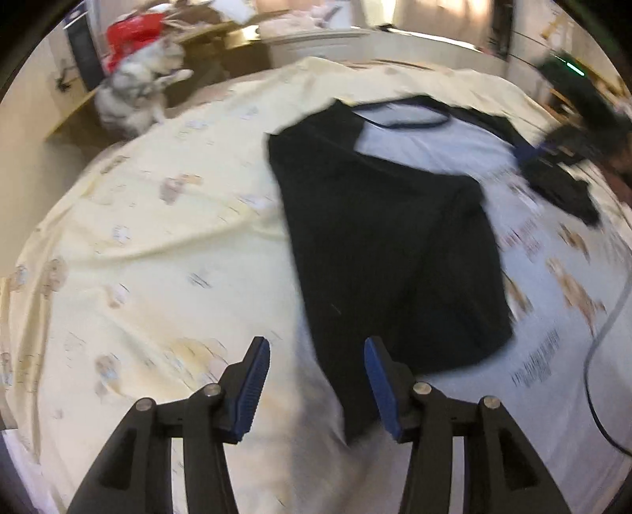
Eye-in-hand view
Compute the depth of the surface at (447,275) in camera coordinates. about 7.0 inches
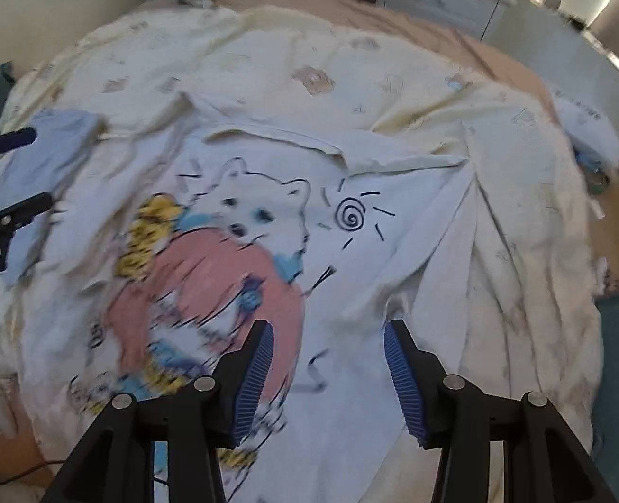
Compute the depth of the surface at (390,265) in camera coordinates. about 13.9 inches
